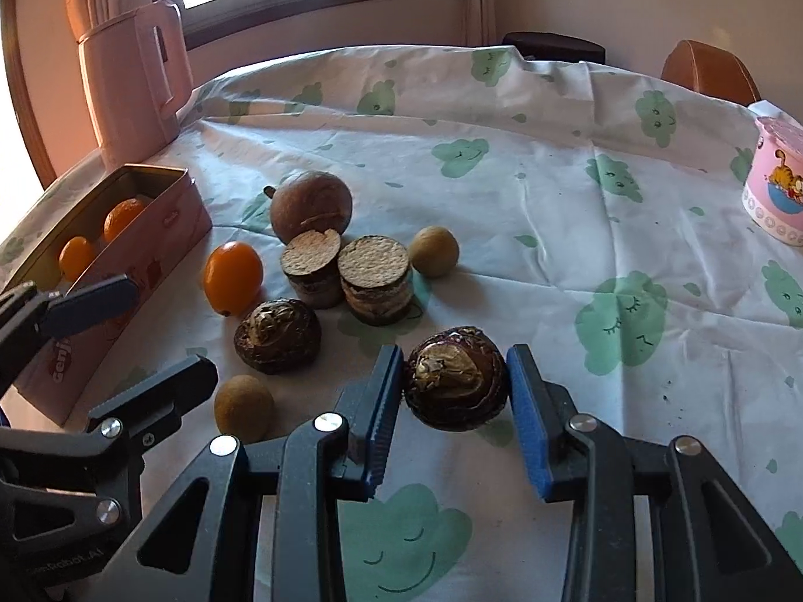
- Does the dark wrinkled fruit at (455, 379) measure less than 56 mm from side to side?
- Yes
- Could you figure out which of the brown round fruit at (316, 200) and the dark wrinkled fruit at (455, 379) is farther away?
- The brown round fruit
